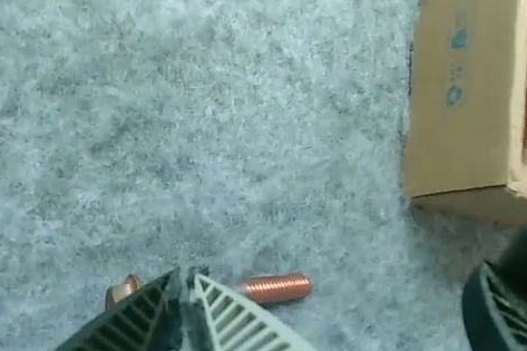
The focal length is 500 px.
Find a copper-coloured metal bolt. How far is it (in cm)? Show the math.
Location: (263, 290)
Edge pixels: (271, 275), (274, 303)
Apparent span = √((274 − 271)² + (303 − 275)²) = 28 px
Actual span ≈ 1.0 cm
Depth = focal length × actual span / apparent span = 500 × 1.0 / 28 = 17.9 cm
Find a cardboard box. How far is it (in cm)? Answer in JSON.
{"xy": [467, 162], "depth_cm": 17.8}
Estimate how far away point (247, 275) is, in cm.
18.3
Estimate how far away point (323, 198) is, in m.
0.198
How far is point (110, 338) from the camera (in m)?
0.105
